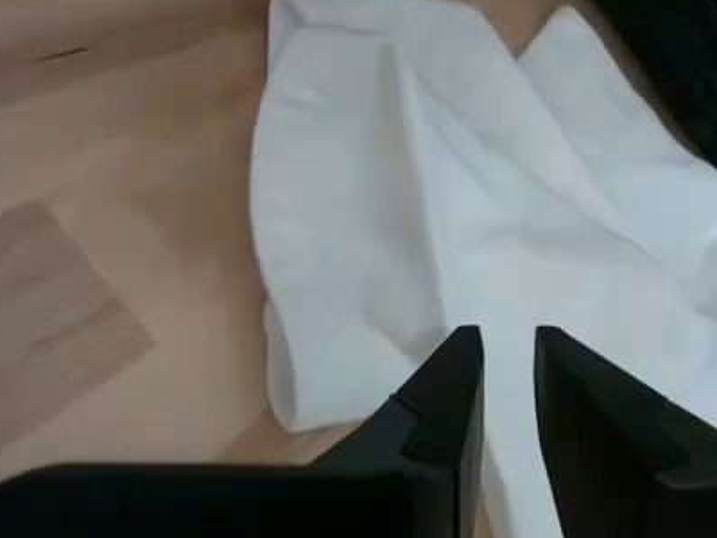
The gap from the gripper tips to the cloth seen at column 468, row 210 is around 0.085 metres.
